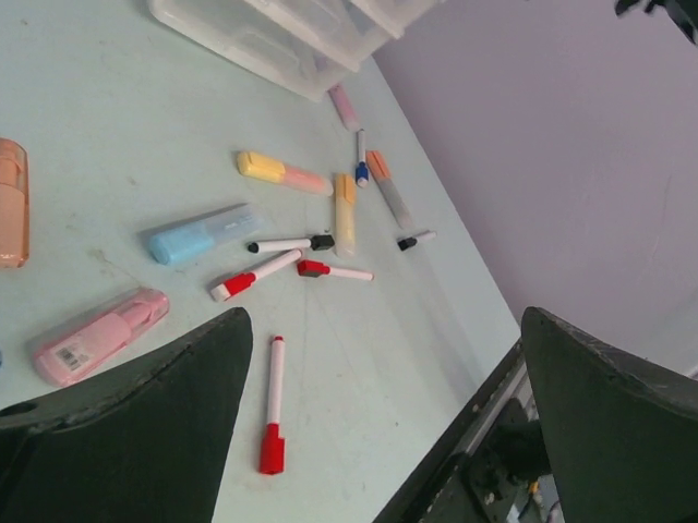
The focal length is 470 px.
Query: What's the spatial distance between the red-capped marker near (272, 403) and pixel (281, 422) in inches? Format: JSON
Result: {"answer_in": 0.7}
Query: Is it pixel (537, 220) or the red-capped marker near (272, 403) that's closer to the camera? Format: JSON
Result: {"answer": "red-capped marker near (272, 403)"}
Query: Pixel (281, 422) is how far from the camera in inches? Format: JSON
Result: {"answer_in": 14.2}
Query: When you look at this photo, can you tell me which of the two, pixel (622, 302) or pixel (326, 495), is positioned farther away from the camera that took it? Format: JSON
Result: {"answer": "pixel (622, 302)"}
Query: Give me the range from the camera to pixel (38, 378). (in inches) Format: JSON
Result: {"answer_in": 10.4}
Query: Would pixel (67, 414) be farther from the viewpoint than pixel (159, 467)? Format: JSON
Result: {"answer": false}
